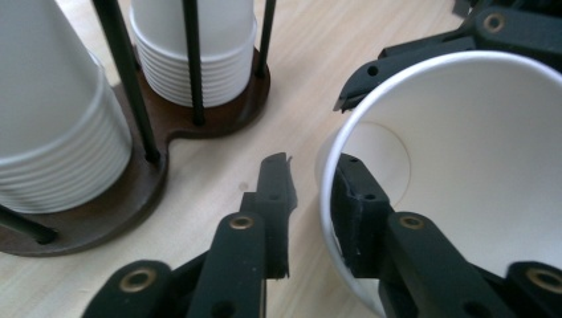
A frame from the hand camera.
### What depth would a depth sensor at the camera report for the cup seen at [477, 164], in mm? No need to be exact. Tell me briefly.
The cup seen at [477, 164] sits 111 mm from the camera.

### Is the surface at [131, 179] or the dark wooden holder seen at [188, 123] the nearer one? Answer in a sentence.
Out of the surface at [131, 179] and the dark wooden holder seen at [188, 123], closest to the camera is the surface at [131, 179].

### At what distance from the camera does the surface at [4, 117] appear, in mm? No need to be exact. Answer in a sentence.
Measured from the camera, the surface at [4, 117] is 96 mm away.

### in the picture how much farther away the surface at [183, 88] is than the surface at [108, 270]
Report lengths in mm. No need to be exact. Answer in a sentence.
Compared with the surface at [108, 270], the surface at [183, 88] is farther from the lens by 30 mm.

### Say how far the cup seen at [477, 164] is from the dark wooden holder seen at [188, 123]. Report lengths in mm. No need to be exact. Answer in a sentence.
Measured point to point, the cup seen at [477, 164] and the dark wooden holder seen at [188, 123] are 162 mm apart.

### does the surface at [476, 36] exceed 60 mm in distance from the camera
yes

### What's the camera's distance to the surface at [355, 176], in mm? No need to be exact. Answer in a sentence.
From the look of it, the surface at [355, 176] is 86 mm from the camera.

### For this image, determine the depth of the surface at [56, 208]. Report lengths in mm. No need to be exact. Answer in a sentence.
The distance from the camera to the surface at [56, 208] comes out to 147 mm.

